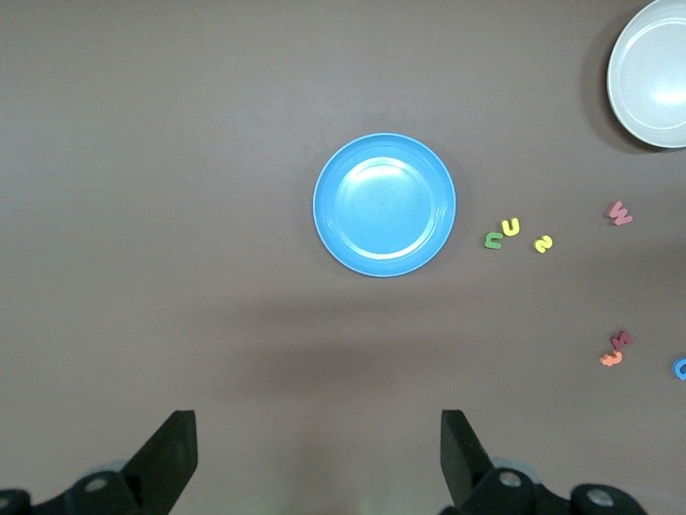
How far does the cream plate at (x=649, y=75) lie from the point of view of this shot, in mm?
567
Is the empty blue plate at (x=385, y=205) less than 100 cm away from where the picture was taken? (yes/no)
yes
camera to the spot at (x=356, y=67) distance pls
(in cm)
56.5
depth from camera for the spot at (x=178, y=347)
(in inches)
24.6
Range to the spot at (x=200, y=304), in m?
0.616
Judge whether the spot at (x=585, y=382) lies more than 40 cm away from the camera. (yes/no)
yes
